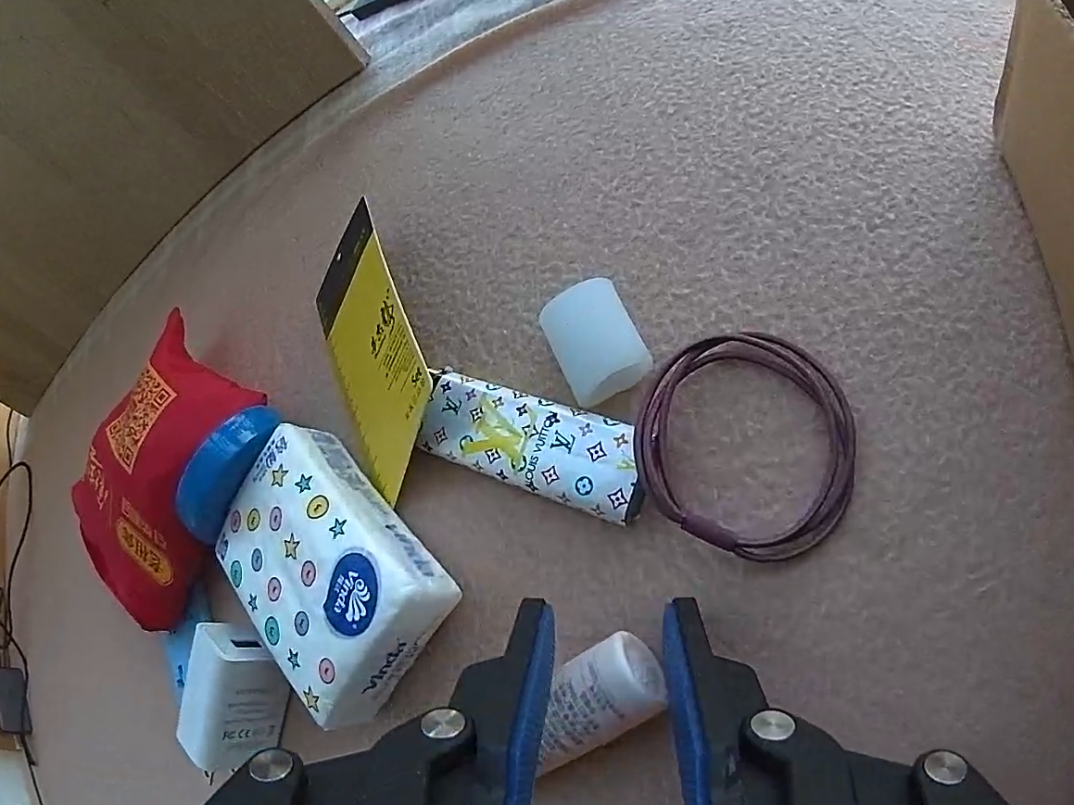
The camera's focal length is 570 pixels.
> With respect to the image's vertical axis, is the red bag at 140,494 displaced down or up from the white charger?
Up.
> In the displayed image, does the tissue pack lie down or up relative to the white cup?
Down.
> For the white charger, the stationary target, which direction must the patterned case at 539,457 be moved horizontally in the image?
Left.
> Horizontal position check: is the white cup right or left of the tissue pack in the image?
Right.
